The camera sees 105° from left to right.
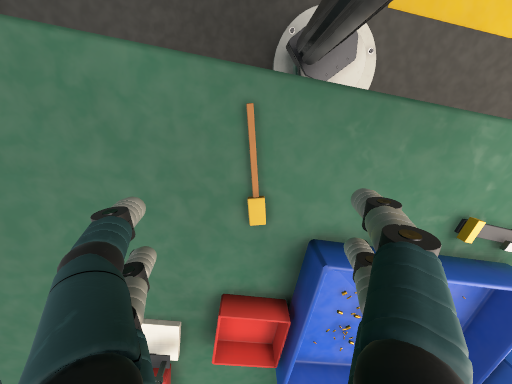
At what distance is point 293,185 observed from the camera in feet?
1.271

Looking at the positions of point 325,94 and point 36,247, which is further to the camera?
point 36,247

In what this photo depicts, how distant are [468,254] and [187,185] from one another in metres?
0.657

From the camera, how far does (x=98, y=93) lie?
0.320 meters

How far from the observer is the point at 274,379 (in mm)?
594

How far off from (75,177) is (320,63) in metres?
0.900

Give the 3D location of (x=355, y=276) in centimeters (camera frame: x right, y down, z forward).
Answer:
(5.7, 4.8, 11.2)

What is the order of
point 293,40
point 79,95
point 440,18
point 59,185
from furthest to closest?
1. point 440,18
2. point 293,40
3. point 59,185
4. point 79,95

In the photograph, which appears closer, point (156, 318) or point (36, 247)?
point (36, 247)

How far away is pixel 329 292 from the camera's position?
47.0 cm

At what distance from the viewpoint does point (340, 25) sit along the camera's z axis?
1.621 feet

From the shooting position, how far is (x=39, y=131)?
1.102 ft

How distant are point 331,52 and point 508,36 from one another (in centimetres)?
92.0

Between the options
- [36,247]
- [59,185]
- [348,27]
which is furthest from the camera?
[348,27]

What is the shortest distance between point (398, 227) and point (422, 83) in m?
1.330

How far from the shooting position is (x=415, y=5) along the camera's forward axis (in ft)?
2.889

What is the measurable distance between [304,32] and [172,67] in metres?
0.583

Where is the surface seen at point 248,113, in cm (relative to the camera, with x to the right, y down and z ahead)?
(-1.3, -13.2, 33.1)

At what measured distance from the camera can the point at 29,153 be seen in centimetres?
34.7

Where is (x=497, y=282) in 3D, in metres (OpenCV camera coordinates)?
(0.474, 0.178, 0.387)

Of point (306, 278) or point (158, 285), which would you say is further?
point (158, 285)

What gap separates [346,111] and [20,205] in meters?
0.635

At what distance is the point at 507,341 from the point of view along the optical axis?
1.474 ft
